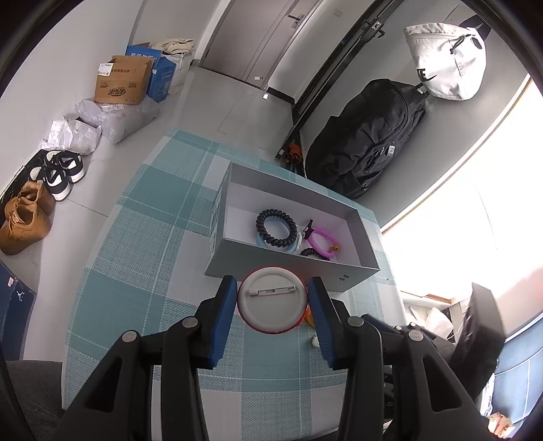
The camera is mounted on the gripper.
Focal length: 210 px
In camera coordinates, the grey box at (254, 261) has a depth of 17.0 cm.
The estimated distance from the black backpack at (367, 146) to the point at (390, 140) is 6.8 cm.
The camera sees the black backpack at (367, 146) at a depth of 48.4 cm.
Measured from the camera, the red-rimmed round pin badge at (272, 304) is 11.7 cm away.
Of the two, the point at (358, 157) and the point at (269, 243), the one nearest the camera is the point at (269, 243).
